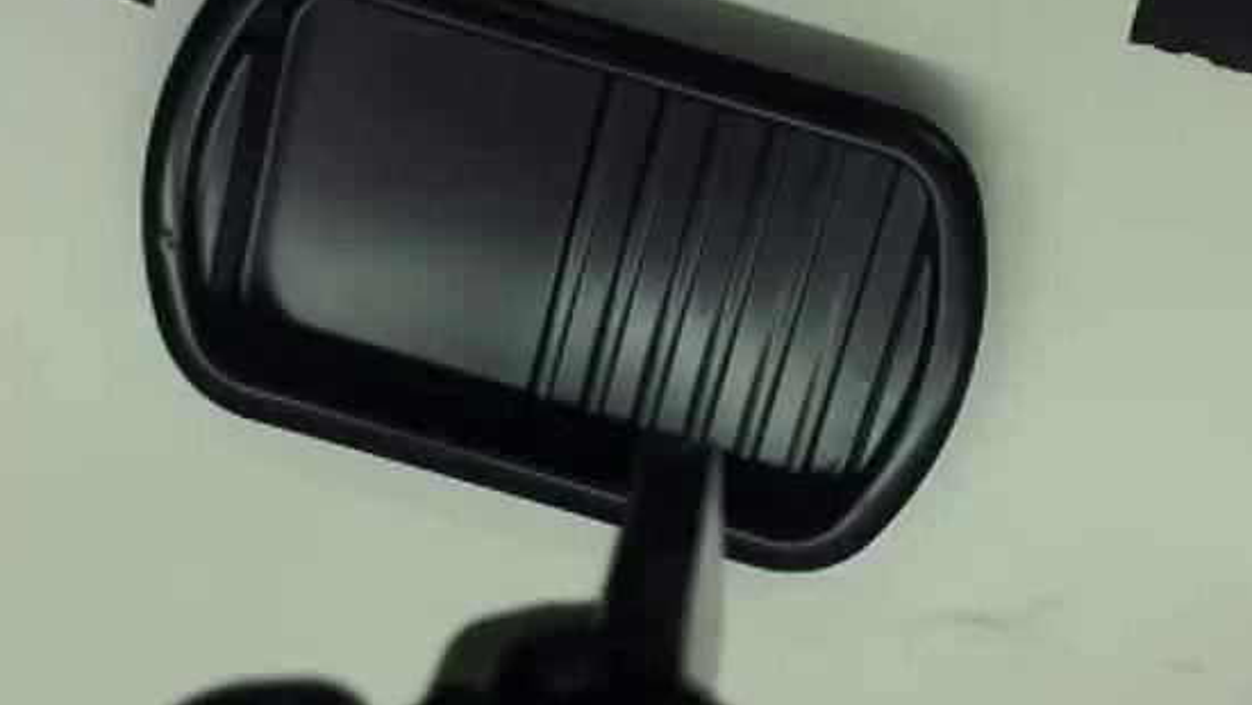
1. Measured side to side, is the black tray larger than 6.4 cm?
Yes
2. Looking at this picture, how long is the black tray?
26.1 cm
